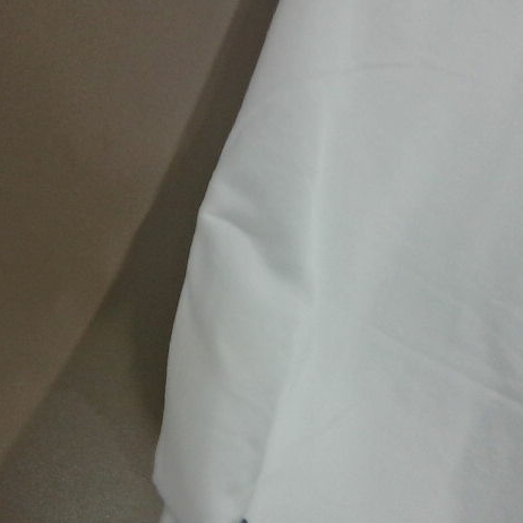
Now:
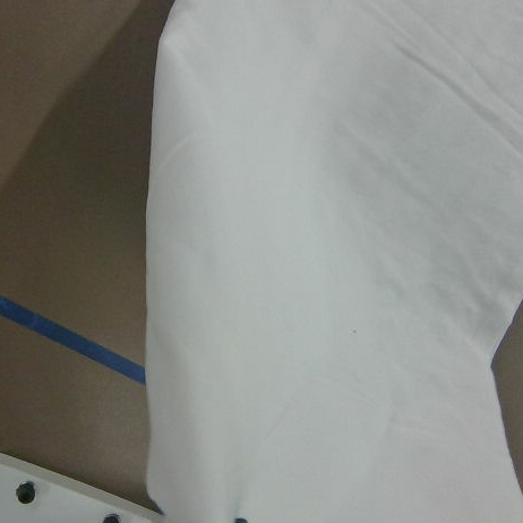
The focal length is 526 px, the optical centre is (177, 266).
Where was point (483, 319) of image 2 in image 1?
out of view
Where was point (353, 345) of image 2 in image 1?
out of view
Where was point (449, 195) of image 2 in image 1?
out of view
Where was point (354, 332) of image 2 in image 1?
out of view
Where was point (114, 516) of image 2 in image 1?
out of view
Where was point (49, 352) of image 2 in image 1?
out of view
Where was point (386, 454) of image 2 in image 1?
out of view
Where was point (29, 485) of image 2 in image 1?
out of view
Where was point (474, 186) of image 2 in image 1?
out of view
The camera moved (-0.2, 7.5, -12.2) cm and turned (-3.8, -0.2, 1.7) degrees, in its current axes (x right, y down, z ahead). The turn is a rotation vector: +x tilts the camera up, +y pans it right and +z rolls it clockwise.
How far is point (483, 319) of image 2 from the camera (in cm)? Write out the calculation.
In image 1: out of view, so can't triangulate
Estimated depth: about 39.0 cm
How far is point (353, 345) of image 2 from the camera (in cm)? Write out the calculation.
In image 1: out of view, so can't triangulate
Estimated depth: about 36.0 cm
